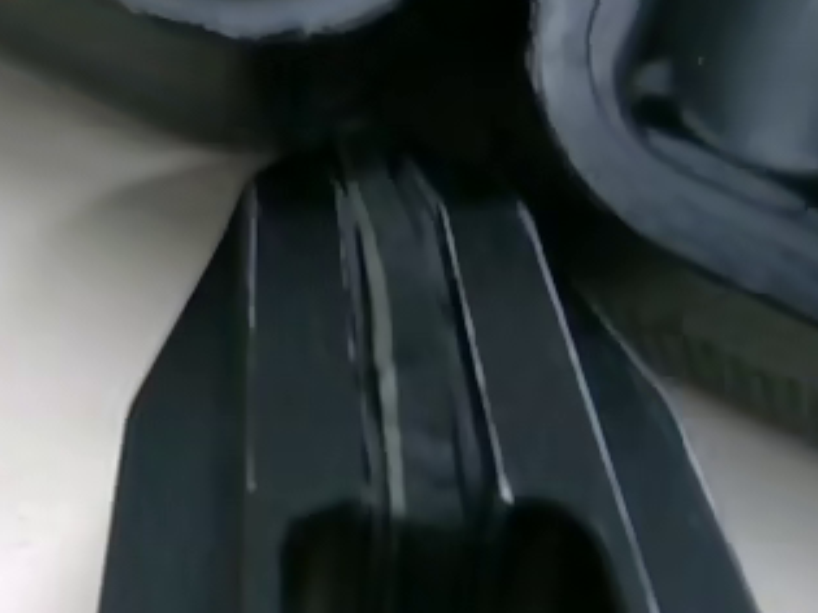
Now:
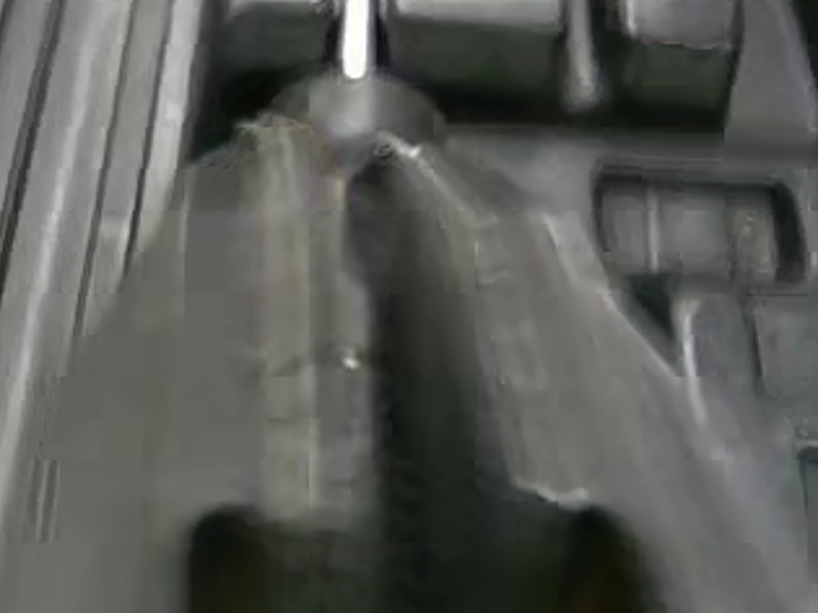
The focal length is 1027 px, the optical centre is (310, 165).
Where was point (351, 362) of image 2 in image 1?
moved
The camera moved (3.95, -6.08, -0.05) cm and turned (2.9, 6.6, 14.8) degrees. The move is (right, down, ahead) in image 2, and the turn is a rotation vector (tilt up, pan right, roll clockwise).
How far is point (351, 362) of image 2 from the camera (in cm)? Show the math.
Match in image 1: it moved, so can't triangulate
Depth ≈ 6.1 cm
